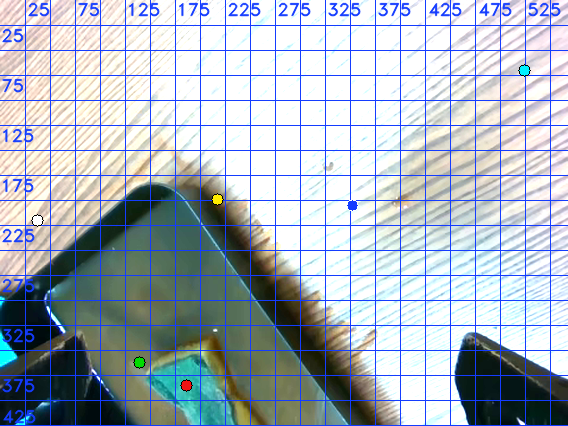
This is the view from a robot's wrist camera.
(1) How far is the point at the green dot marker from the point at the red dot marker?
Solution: It's about 5.6 centimeters.
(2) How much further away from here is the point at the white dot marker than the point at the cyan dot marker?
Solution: The point at the white dot marker is farther by 8.7 centimeters.
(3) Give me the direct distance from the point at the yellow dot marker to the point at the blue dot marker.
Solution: My estimate is 8.8 centimeters.
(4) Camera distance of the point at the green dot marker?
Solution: The point at the green dot marker sits about 29.5 centimeters away.
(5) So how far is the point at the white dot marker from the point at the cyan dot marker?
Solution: Best guess: 34.1 centimeters.
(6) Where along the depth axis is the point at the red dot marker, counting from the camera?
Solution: Roughly 26.2 centimeters from the viewpoint.
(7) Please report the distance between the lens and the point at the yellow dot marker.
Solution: Roughly 25.6 centimeters.
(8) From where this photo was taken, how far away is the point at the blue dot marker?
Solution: It's about 23.8 centimeters away.
